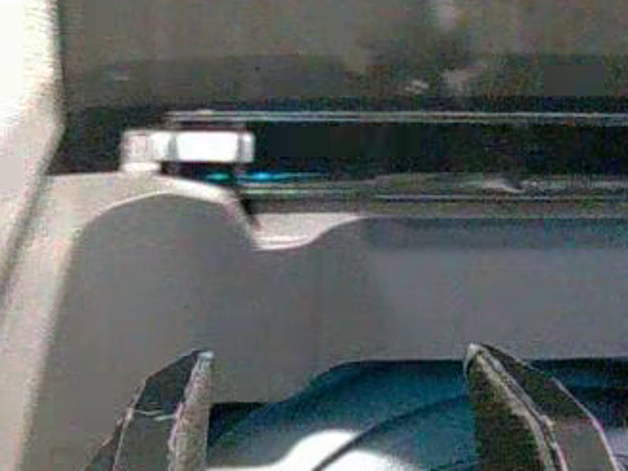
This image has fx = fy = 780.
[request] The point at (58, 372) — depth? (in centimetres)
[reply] 17.8 centimetres
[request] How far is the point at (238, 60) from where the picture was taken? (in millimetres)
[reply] 273 millimetres
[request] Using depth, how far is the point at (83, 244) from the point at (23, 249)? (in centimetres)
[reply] 1.7 centimetres
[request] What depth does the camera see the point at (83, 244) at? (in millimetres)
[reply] 215 millimetres
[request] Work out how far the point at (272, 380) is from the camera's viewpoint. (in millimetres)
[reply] 290 millimetres
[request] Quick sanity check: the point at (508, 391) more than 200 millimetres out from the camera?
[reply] no
